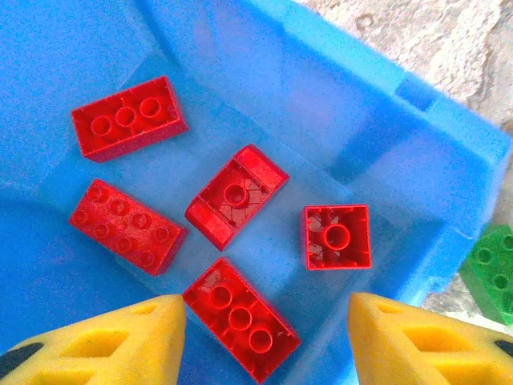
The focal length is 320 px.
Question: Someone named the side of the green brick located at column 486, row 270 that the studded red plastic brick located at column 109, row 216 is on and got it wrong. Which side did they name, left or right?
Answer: right

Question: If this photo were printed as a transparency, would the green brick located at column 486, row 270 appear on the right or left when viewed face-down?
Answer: left

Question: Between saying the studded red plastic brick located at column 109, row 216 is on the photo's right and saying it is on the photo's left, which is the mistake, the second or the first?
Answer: the first

